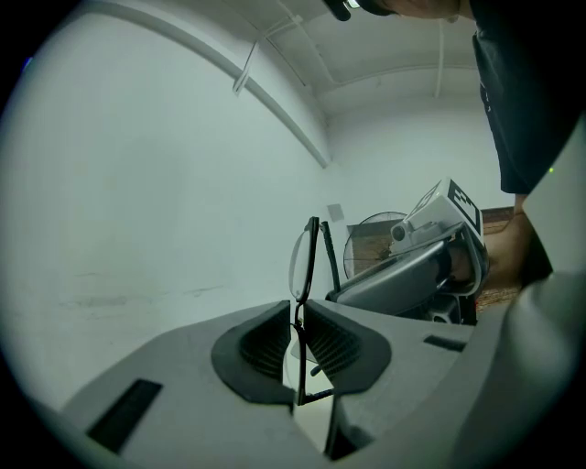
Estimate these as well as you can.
The point at (x=258, y=284) sits 60.3 cm from the camera.
In camera coordinates, the point at (x=365, y=142) has a depth of 152.3 cm.
The camera is separated from the point at (x=298, y=126) by 98.2 cm.
The depth at the point at (x=268, y=177) is 73.2 cm.
